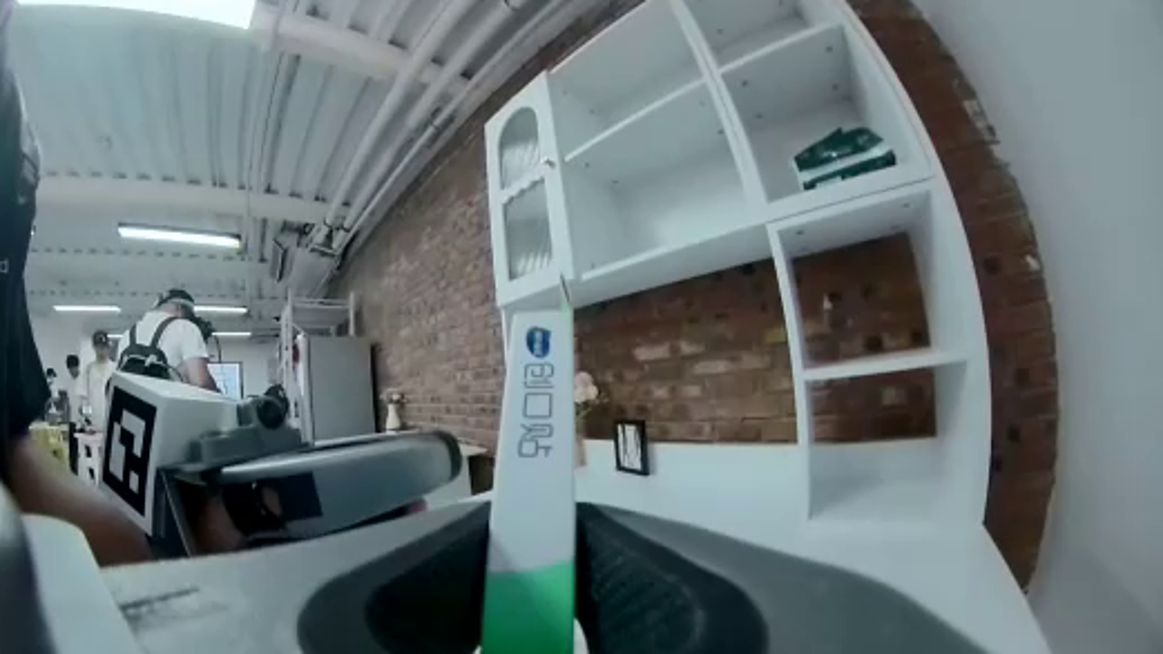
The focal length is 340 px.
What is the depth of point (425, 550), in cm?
6.8
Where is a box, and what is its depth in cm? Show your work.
Location: (532, 478)
Edge pixels: (494, 476), (574, 476)
Size in the image = 574 - 494 = 80 px
Actual size ≈ 2.4 cm
Distance = focal length × actual size / size in the image = 340 × 2.4 / 80 = 10.2 cm
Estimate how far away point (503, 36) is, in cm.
135.2
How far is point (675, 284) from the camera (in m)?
0.943
